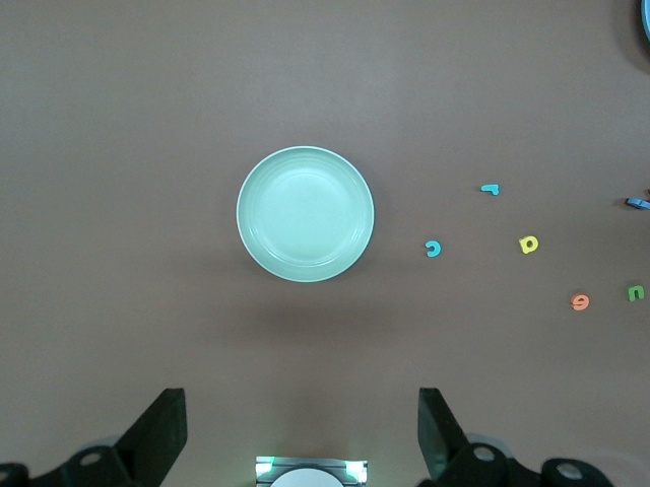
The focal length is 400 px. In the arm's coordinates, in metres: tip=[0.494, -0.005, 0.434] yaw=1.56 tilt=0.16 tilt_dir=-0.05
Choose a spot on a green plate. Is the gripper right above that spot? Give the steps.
Green plate: pixel (306, 210)
Going straight down, the gripper lands at: (322, 218)
Error right in the image ≈ -0.024 m
Error up in the image ≈ 0.012 m
Image right, in the arm's axes = (cos(yaw), sin(yaw)) = (cos(1.56), sin(1.56)) = (0.011, 1.000)
Image up, in the arm's axes = (-sin(yaw), cos(yaw)) = (-1.000, 0.011)
Move = error right · image right + error up · image up = -0.024 · (0.011, 1.000) + 0.012 · (-1.000, 0.011) = (-0.012, -0.024) m
New position = tip + move = (0.494, -0.005) + (-0.012, -0.024) = (0.482, -0.029) m
Distance to move = √((-0.012)² + (-0.024)²) = 0.027 m
Lined up (within 0.02 m)? 0.027 ≥ 0.02, so no
